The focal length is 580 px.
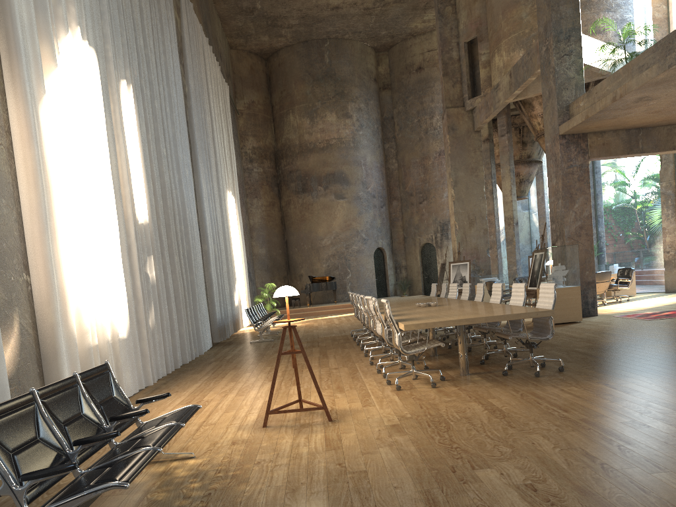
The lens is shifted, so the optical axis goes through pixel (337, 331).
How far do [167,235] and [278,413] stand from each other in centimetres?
577

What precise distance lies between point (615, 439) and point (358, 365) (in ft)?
16.2

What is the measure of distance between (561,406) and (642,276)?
106 feet

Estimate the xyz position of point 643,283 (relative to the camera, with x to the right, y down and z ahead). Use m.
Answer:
(17.27, -2.73, 32.75)

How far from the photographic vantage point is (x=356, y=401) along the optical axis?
20.2 feet

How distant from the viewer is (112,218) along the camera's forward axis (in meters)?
7.29

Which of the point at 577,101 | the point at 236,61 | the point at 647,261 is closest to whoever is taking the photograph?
the point at 577,101

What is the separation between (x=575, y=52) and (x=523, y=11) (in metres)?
4.24

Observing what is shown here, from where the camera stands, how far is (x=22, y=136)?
528cm

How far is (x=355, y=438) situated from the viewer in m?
4.72

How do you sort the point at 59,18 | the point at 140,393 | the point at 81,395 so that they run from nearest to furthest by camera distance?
the point at 81,395, the point at 59,18, the point at 140,393

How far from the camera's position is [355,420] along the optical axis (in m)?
5.32

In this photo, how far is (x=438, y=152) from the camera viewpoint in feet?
83.5

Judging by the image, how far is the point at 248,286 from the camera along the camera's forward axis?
21.4m

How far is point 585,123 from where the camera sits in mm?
11275

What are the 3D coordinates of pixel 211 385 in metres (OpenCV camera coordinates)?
(-1.78, 0.75, 8.16)

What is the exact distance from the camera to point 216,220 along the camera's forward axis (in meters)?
15.3

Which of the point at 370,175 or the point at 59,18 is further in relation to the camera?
the point at 370,175

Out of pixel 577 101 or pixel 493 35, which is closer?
pixel 577 101

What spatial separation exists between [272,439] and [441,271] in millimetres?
15309

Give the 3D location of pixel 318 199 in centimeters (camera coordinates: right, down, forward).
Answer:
(-85, -578, 2534)

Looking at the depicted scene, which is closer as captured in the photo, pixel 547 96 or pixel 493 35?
pixel 547 96

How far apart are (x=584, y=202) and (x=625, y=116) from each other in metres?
1.86
